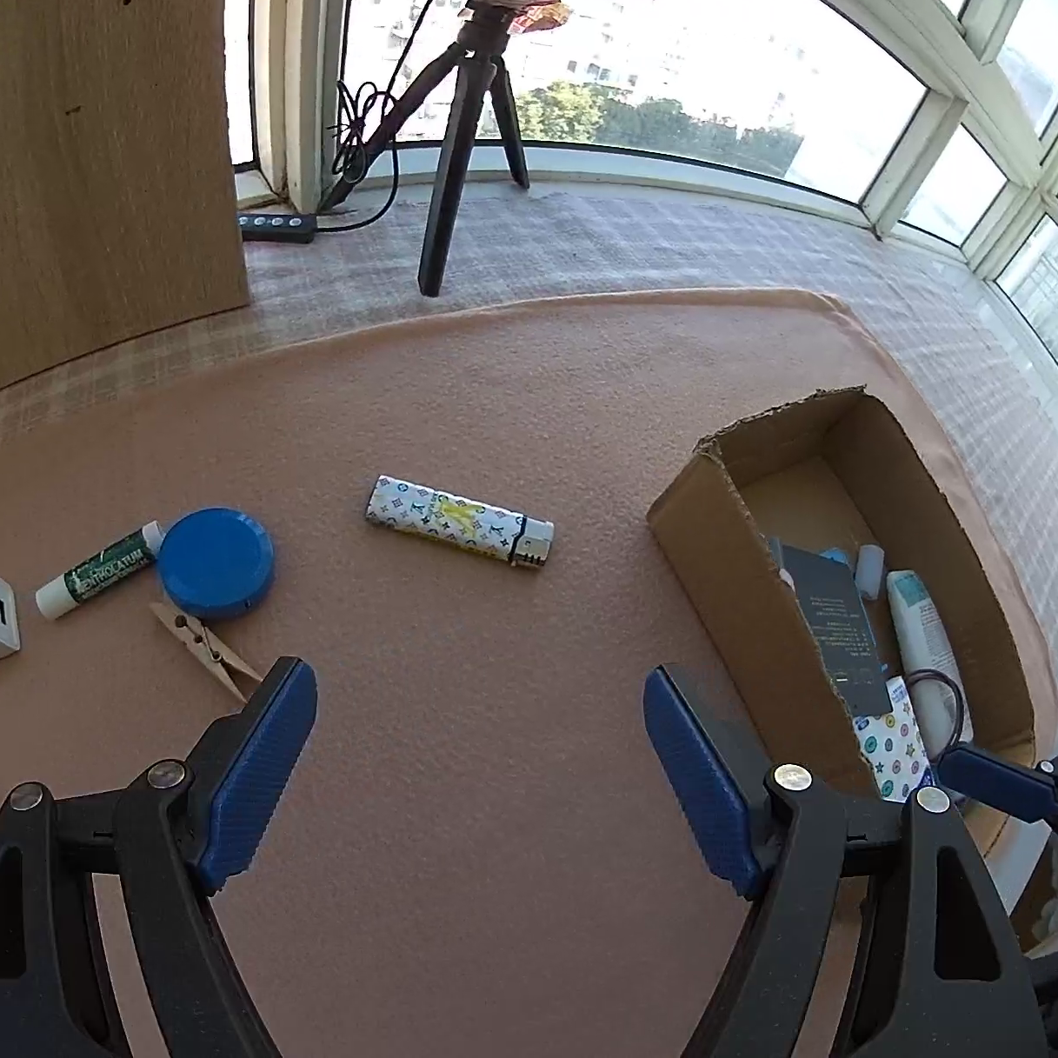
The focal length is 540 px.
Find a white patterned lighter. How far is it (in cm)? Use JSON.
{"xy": [462, 533], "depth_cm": 22.9}
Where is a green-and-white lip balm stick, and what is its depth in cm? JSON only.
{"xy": [101, 572], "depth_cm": 18.7}
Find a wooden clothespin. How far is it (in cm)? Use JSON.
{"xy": [205, 650], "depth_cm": 18.5}
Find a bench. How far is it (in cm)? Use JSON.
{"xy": [522, 381], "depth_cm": 29.0}
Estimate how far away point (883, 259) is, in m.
0.581
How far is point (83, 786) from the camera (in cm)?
15.6
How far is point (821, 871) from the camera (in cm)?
4.8
